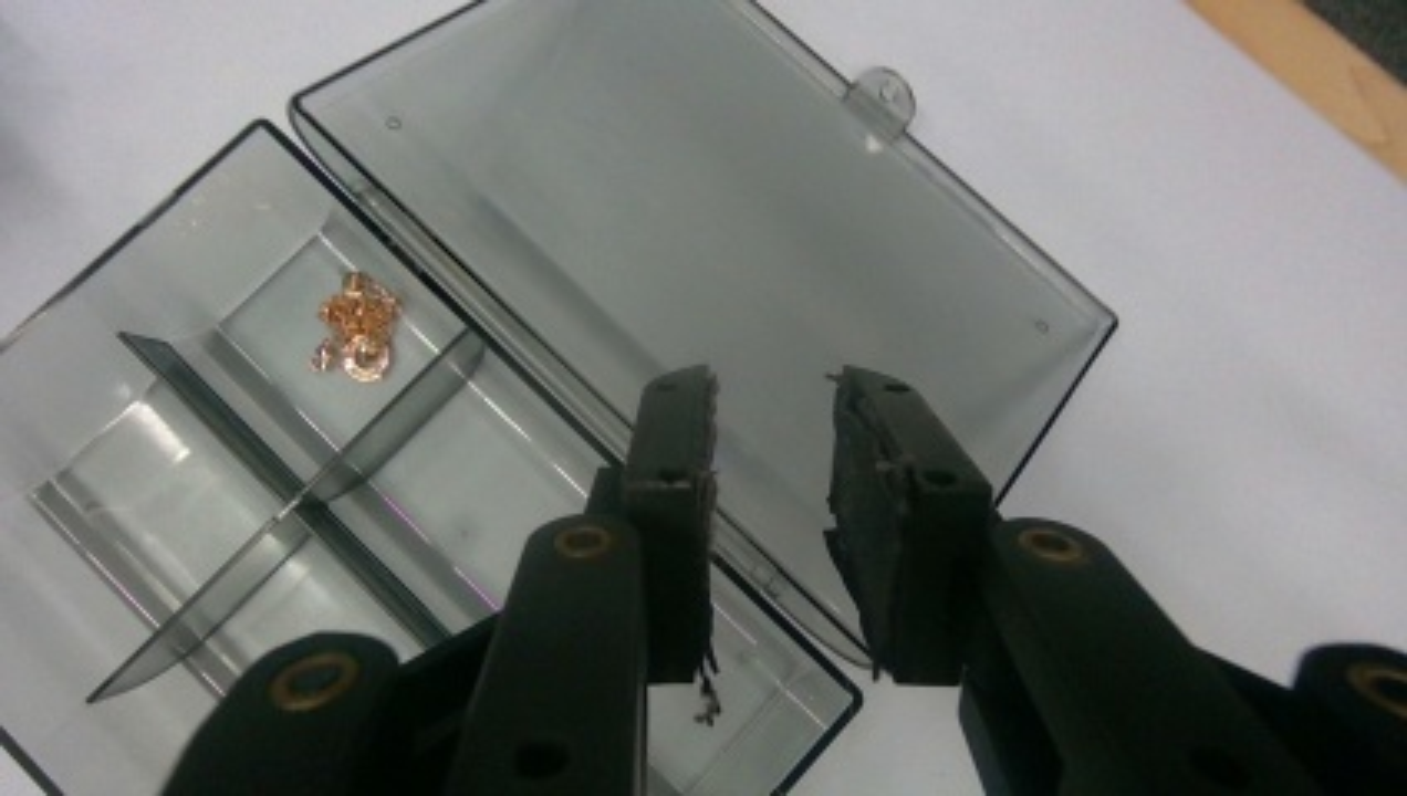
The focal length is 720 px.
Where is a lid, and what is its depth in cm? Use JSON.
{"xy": [671, 203], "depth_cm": 20.7}
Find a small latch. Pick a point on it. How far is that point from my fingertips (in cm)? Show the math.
Where the fingertips would meet: at (759, 439), depth ~ 11.2 cm
Small latch: at (881, 101), depth ~ 21.4 cm
Ahead = object depth - fingertip depth = 21.4 - 11.2 = 10.2 cm
Right of the fingertips ~ 4.4 cm
Down from the fingertips ~ -9.5 cm
Distance = sqrt(ahead**2 + right**2 + down**2) = sqrt(10.2**2 + 4.4**2 + (-9.5)**2) = 14.6 cm
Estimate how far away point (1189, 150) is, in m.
0.215
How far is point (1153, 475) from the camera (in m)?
0.201
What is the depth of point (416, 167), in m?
0.207
